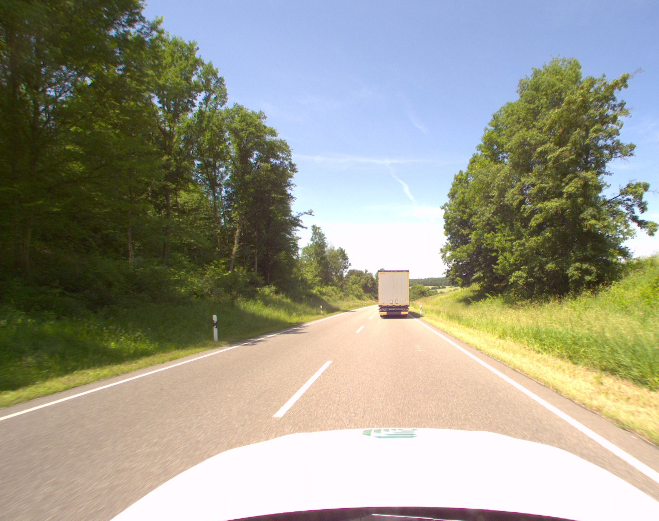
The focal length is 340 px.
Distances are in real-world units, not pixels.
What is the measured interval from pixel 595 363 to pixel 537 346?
2.69 meters

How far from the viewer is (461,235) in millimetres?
33577

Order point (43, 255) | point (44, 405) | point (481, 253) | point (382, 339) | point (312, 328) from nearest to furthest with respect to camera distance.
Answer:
1. point (44, 405)
2. point (382, 339)
3. point (312, 328)
4. point (43, 255)
5. point (481, 253)

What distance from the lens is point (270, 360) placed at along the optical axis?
9.23m

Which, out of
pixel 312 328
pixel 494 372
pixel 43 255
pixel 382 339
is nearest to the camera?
pixel 494 372

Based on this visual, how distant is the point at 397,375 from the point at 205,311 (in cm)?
1835

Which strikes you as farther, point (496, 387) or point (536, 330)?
point (536, 330)

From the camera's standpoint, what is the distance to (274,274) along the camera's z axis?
55555mm

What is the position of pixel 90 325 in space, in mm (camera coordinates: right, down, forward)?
(-8693, 2495, 14222)

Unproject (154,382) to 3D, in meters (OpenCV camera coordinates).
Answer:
(-3.25, 2.33, 6.94)

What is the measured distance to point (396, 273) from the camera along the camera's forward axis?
87.6 ft

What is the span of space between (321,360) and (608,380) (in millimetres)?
6310

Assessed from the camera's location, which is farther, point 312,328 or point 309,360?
point 312,328

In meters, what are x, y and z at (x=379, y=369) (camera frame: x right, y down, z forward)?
(1.13, 2.36, 7.20)

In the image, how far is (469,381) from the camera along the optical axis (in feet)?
19.3

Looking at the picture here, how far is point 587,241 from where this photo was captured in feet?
64.3

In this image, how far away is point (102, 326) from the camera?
46.8 ft

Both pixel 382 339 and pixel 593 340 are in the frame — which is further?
pixel 382 339

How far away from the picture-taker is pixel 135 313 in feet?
57.3

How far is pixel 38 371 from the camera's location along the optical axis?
8.63 meters

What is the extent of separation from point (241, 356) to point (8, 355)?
5.94 meters

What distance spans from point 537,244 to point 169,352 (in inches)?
691

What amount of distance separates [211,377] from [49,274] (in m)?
18.2
